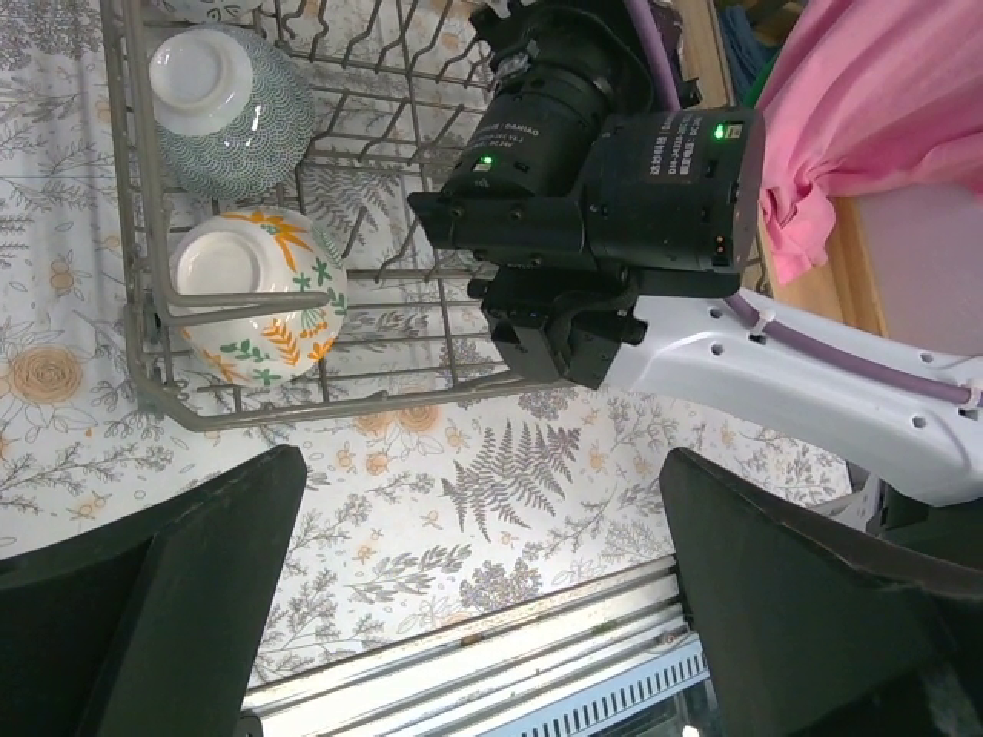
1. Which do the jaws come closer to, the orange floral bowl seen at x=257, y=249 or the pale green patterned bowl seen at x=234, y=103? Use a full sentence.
The hand is nearer to either the orange floral bowl seen at x=257, y=249 or the pale green patterned bowl seen at x=234, y=103, and that one is the orange floral bowl.
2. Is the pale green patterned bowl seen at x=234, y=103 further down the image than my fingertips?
No.
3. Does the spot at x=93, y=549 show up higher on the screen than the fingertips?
No.
